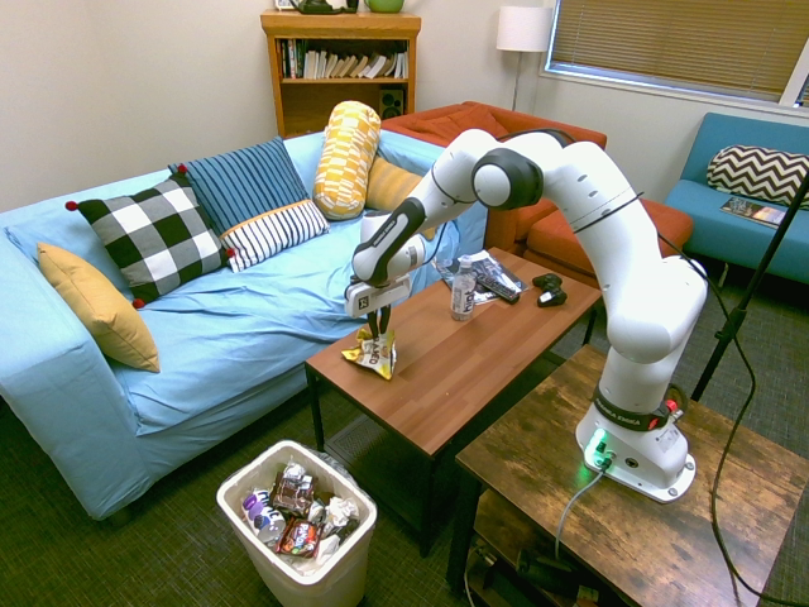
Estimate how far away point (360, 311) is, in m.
1.263
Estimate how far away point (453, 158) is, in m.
0.923
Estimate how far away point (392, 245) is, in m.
1.039
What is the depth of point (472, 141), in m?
0.896
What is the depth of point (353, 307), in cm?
124.1
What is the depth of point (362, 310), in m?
1.265
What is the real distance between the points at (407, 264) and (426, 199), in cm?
20.1
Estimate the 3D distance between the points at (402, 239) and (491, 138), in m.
0.259
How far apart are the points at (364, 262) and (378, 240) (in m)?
0.063
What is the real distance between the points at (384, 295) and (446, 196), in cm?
40.6
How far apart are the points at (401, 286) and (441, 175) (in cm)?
43.6
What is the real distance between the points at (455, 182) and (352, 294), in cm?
42.3
